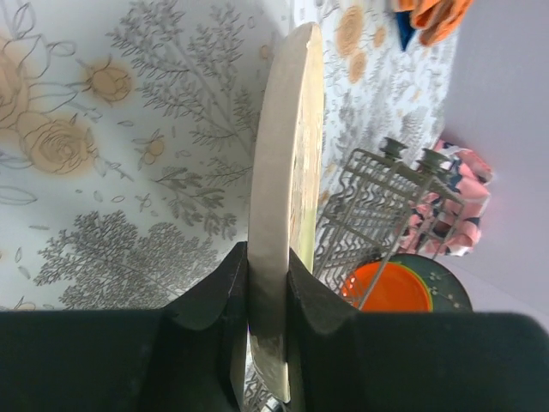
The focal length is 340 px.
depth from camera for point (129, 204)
20.3 centimeters
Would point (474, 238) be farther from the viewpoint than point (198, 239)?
yes
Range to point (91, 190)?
18.1 centimeters
